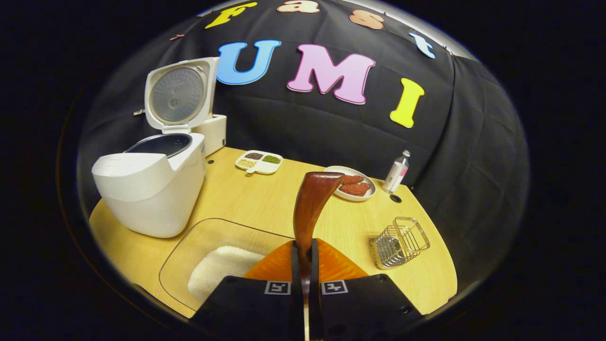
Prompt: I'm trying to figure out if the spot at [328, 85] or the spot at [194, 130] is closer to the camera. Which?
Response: the spot at [194, 130]

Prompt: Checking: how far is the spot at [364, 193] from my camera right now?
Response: approx. 46.8 centimeters

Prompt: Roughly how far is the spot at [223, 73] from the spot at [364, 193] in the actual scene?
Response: approx. 85.6 centimeters

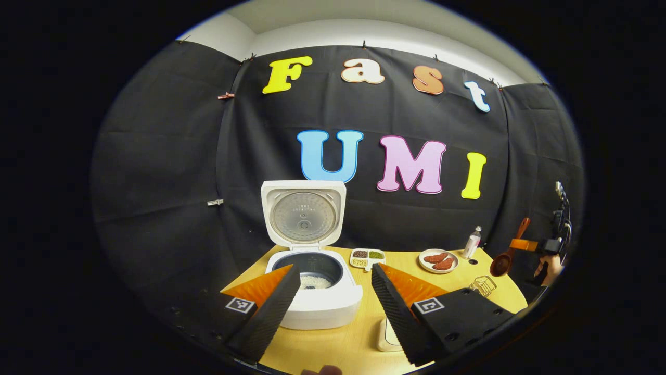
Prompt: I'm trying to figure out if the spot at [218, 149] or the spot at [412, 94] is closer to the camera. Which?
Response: the spot at [412, 94]

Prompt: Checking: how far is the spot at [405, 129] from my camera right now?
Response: approx. 70.8 centimeters

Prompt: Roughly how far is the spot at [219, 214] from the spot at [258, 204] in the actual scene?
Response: approx. 28.9 centimeters

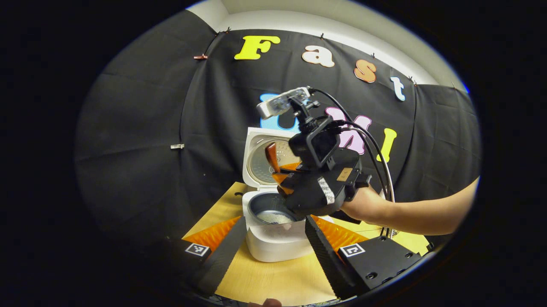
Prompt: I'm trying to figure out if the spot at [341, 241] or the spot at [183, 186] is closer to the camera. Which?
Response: the spot at [341, 241]

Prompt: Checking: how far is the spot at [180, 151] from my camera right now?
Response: approx. 75.5 centimeters

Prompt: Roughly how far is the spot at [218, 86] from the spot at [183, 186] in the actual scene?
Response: approx. 81.6 centimeters

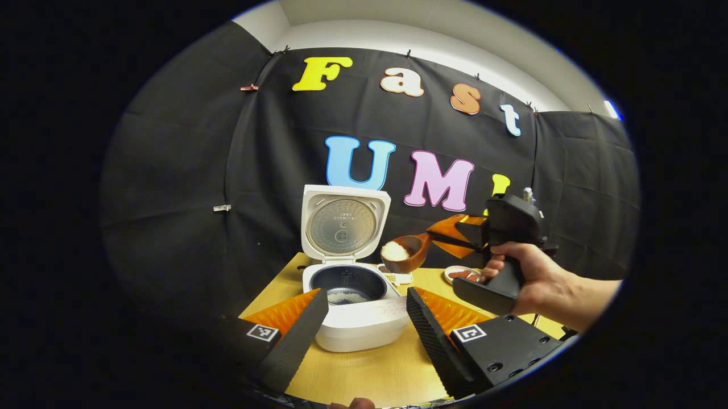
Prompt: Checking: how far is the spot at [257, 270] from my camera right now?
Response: approx. 85.2 centimeters

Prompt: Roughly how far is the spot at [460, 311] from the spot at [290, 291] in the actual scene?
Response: approx. 60.6 centimeters

